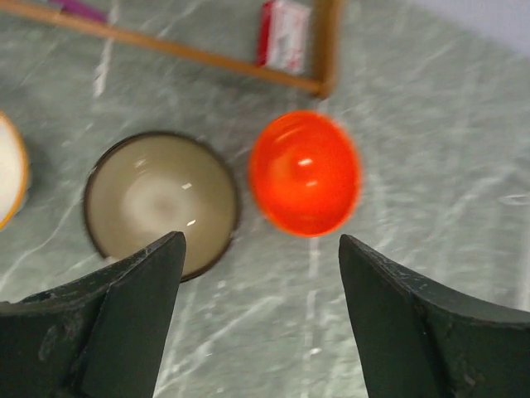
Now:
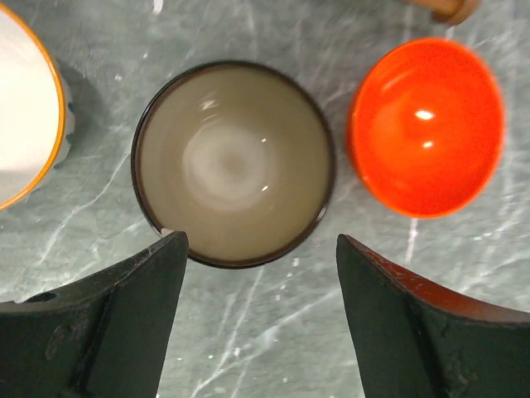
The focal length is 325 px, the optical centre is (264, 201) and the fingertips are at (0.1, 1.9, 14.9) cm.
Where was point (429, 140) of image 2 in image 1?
[311, 180]
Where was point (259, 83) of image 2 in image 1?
[180, 146]
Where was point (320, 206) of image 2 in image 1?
[229, 235]
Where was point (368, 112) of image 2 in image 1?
[263, 162]
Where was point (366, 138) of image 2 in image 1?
[265, 181]
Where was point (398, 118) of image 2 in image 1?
[287, 165]
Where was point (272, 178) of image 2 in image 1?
[194, 215]
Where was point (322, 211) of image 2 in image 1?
[235, 239]
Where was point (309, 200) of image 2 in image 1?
[222, 230]
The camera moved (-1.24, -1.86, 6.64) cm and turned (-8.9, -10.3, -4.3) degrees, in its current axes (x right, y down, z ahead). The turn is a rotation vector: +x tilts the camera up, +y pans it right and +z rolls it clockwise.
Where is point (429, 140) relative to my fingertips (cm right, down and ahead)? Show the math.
Match in image 1: (311, 180)
Lens distortion: small
With the camera's turn undone = (311, 180) rotated by (8.9, 10.3, 4.3) degrees = (378, 132)
Shift in x = 378 − 429 = -51 px
Pixels from centre = 378 − 264 = 114 px
Depth = (focal length × move right − pixels from centre × move ahead) / shift = (325 × (-1.24) − 114 × 6.64) / (-51) = (-403 − 756.96) / (-51) = -1159.96 / (-51) = 22.7 cm
Right of the camera ≈ 11.7 cm
Down from the camera ≈ -4.3 cm
From the fingertips = (right, down, depth) − fingertips = (11.7, -4.3, 22.7) − (0.1, 1.9, 14.9) = (11.6, -6.2, 7.8) cm
Between the fingers? no
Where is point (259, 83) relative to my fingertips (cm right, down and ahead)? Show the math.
Match in image 1: (180, 146)
Lens distortion: small
With the camera's turn undone = (180, 146) rotated by (8.9, 10.3, 4.3) degrees = (244, 90)
Shift in x = 244 − 259 = -15 px
Pixels from centre = 244 − 264 = -20 px
Depth = (focal length × move right − pixels from centre × move ahead) / shift = (325 × (-1.24) − (-20) × 6.64) / (-15) = (-403 − (-132.8)) / (-15) = -270.2 / (-15) = 18.0 cm
Right of the camera = (x − centre x) × depth / focal length = (259 − 264) × 18.0 / 325 = -0.3 cm
Down from the camera = (y − centre y) × depth / focal length = (83 − 201) × 18.0 / 325 = -6.5 cm
From the fingertips = (right, down, depth) − fingertips = (-0.3, -6.5, 18.0) − (0.1, 1.9, 14.9) = (-0.4, -8.4, 3.1) cm
Between the fingers? no
